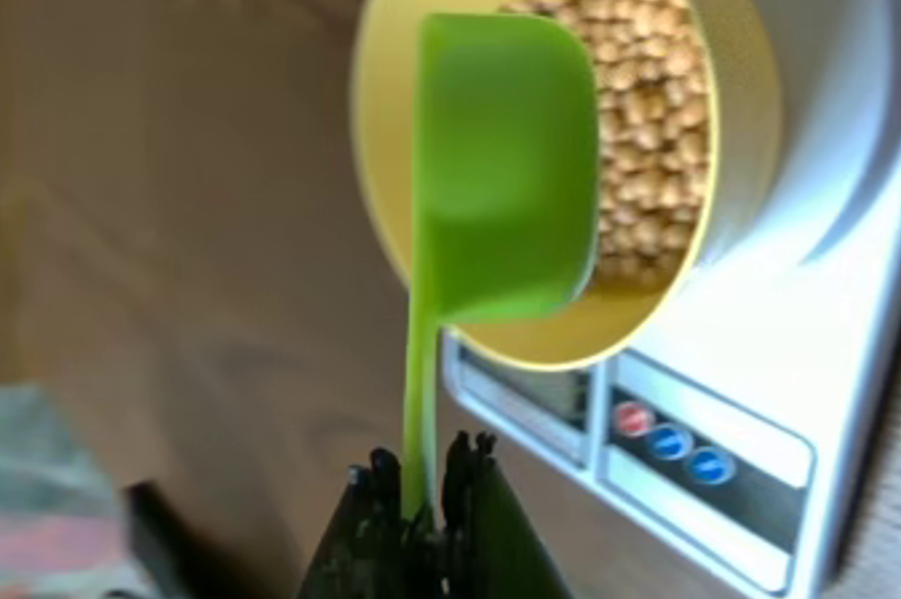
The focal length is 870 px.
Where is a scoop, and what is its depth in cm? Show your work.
Position in the image: (503, 169)
Endpoints: (415, 263), (588, 270)
Size in pixels = sqrt((588 - 415)**2 + (270 - 263)**2) = 173 px
True size ~ 2.2 cm
Distance from the camera = focal length * true size / size in pixels = 870 * 2.2 / 173 = 11.1 cm
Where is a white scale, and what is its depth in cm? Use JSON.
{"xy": [707, 429], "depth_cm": 24.7}
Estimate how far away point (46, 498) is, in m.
1.039
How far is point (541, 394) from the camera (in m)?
0.302
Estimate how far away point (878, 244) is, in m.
0.201
